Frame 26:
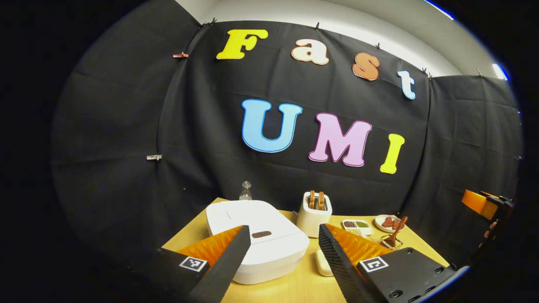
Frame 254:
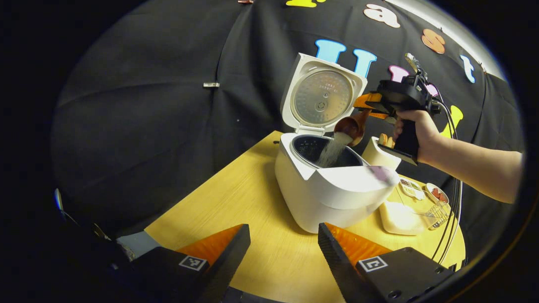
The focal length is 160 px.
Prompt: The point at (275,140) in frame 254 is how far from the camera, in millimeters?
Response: 726 millimetres

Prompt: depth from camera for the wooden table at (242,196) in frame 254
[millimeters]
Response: 384 millimetres

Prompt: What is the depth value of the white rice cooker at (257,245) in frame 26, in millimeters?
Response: 294 millimetres

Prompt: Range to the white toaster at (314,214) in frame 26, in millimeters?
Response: 551 millimetres

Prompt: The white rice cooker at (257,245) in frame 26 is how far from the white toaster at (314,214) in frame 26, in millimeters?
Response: 329 millimetres

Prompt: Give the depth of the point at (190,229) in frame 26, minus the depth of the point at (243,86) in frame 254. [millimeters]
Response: -294 millimetres

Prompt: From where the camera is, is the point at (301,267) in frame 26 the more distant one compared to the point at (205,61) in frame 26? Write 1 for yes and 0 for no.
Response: 0

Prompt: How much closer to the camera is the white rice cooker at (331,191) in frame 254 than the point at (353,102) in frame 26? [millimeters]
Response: 545 millimetres

